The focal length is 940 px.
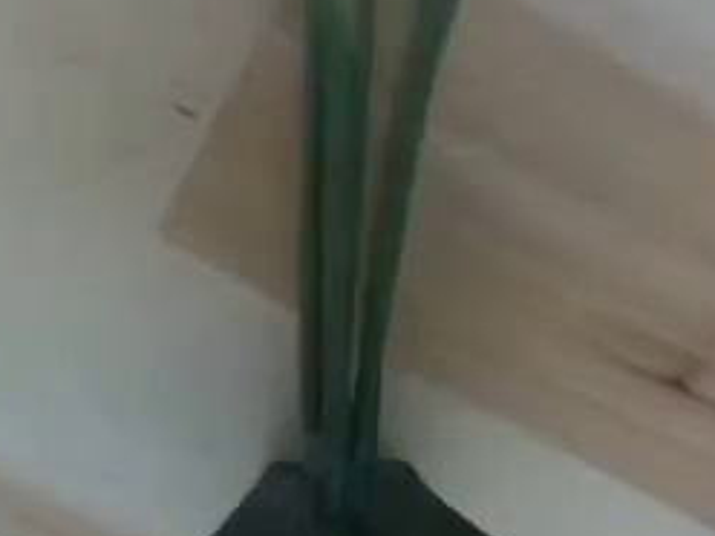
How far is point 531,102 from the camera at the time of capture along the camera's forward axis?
9.7 cm

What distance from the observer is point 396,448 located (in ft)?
0.34

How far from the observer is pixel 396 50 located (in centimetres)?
9.5

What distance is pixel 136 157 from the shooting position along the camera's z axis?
95 millimetres

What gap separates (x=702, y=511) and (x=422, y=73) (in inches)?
2.38

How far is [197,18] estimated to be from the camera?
0.303 feet

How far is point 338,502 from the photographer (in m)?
0.10

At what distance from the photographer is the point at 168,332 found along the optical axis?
100mm

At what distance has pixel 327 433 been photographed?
105mm

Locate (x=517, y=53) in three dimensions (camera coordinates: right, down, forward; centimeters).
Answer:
(1.5, -2.1, 9.6)

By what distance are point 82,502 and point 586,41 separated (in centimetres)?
7.3

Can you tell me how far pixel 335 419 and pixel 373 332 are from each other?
0.01 meters

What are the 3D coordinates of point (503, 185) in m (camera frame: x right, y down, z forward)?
(0.014, -0.008, 0.099)

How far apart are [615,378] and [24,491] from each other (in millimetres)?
68

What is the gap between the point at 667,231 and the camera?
102 mm

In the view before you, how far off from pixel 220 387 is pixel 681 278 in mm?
51

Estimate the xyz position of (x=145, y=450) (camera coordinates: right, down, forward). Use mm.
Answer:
(-24, 21, 103)

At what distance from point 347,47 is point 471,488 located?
1.98 inches
